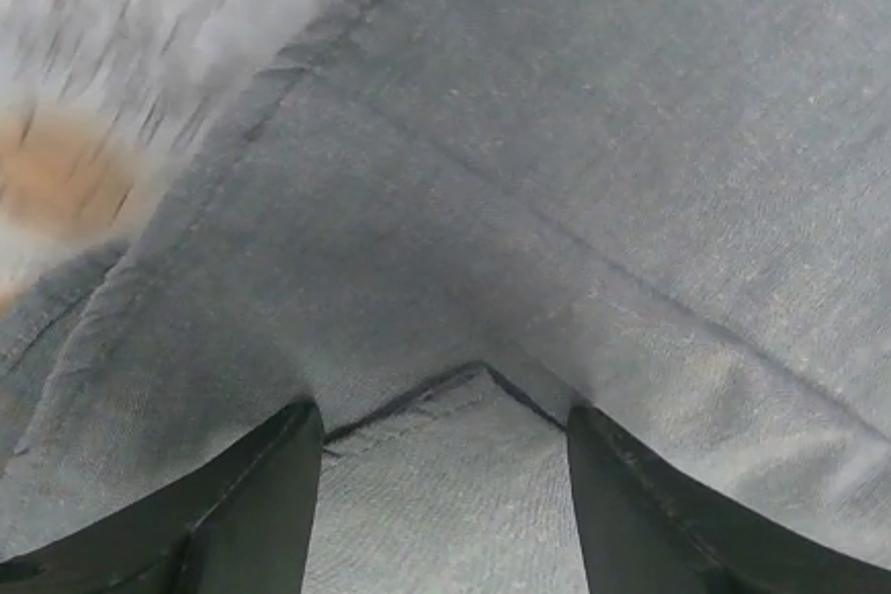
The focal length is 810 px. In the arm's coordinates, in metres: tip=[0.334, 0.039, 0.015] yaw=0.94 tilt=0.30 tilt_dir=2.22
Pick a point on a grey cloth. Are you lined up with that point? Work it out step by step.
Grey cloth: at (713, 132)
Where the gripper would land: (441, 422)
Offset right in the picture ≈ 0.040 m
Offset up in the picture ≈ 0.055 m
Picture right, in the arm's axes = (cos(yaw), sin(yaw)) = (cos(0.94), sin(0.94)) = (0.590, 0.808)
Picture up, in the arm's axes = (-sin(yaw), cos(yaw)) = (-0.808, 0.590)
Move = offset right * picture right + offset up * picture up = 0.040 * (0.590, 0.808) + 0.055 * (-0.808, 0.590) = (-0.021, 0.065) m
New position = tip + move = (0.334, 0.039) + (-0.021, 0.065) = (0.313, 0.104) m
Distance to move = sqrt((-0.021)^2 + 0.065^2) = 0.068 m
Lined up (within 0.02 m)? 0.068 >= 0.02, so no
